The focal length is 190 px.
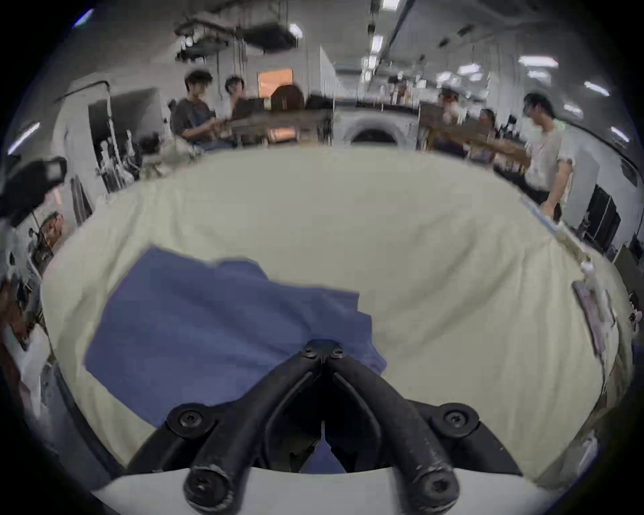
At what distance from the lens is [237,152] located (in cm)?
77.0

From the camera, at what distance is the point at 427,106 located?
42.92 inches

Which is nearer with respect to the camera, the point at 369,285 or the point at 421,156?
the point at 369,285

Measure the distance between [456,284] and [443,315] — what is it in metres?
0.05

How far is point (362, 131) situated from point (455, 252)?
123.0 centimetres

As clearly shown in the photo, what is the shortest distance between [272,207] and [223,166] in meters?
0.43

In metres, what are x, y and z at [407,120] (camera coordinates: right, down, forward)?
(0.565, -0.907, 0.963)

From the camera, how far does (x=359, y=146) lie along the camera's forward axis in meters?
0.71

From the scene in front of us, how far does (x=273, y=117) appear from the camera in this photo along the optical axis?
1.06 meters

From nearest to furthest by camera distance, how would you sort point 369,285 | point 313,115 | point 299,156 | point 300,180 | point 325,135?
point 369,285 → point 300,180 → point 299,156 → point 313,115 → point 325,135

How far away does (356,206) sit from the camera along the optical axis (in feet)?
0.94

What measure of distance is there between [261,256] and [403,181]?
0.35m

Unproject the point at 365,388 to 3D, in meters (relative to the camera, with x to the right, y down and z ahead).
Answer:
(0.017, 0.050, 0.061)

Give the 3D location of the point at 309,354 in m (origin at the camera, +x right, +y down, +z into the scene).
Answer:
(-0.006, 0.048, 0.086)

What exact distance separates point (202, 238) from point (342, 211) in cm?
20.6

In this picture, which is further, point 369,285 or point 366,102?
point 366,102

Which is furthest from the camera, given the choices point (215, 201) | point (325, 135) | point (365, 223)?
point (325, 135)

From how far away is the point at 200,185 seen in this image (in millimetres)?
413

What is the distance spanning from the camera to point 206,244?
0.728ft

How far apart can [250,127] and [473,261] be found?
162.0cm

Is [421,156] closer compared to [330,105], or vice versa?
[421,156]

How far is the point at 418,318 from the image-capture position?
14.4cm

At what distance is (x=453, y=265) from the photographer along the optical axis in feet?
0.62
